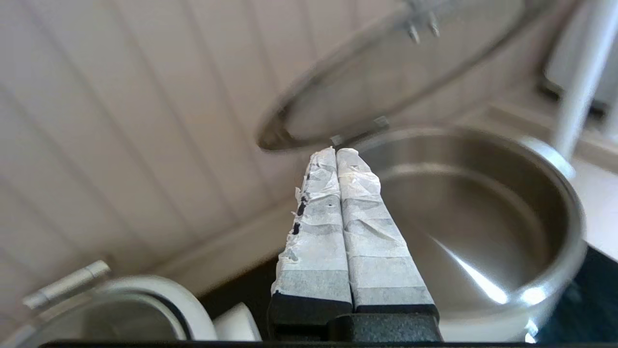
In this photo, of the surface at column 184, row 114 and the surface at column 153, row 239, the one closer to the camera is the surface at column 184, row 114.
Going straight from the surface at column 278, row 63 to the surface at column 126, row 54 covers 0.196 m.
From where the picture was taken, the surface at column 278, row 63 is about 0.461 m away.
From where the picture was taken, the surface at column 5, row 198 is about 0.397 m away.
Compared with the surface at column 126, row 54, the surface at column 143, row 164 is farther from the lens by 0.076 m.
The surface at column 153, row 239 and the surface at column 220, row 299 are 0.154 m apart.
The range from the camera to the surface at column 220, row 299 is 0.532 m.
